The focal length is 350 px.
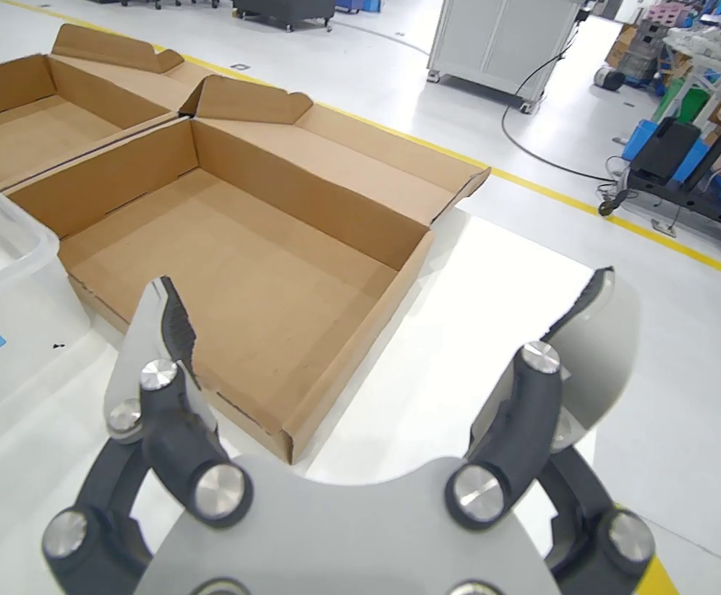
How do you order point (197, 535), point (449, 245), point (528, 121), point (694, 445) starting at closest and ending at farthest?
point (197, 535) < point (449, 245) < point (694, 445) < point (528, 121)

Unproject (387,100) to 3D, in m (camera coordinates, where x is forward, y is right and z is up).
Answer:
(2.292, 0.172, 1.392)

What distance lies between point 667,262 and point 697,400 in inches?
29.25

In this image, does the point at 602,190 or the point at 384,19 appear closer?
the point at 602,190

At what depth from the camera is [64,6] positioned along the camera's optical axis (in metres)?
2.817

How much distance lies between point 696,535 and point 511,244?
38.71 inches

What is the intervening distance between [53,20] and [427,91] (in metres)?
3.267

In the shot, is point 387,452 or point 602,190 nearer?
point 387,452

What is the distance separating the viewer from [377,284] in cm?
35.7

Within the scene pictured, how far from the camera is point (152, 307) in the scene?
10.2 centimetres

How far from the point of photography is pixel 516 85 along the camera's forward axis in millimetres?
2350

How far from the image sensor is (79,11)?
273.5 cm

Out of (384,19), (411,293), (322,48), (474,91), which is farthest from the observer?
(384,19)

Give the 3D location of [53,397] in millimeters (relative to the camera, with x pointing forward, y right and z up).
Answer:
(256, -228, -75)

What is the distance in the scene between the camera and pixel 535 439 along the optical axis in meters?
0.073

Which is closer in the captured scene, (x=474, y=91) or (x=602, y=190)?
(x=602, y=190)

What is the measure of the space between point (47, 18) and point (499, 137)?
3.927 m

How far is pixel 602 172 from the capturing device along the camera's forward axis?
199.7 cm

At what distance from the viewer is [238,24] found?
3082 mm

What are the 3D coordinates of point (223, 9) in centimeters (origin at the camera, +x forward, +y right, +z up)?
(346.2, -157.5, 325.0)

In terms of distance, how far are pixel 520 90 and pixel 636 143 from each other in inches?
34.91

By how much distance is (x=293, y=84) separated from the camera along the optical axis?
2238 mm

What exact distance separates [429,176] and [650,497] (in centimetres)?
99.6
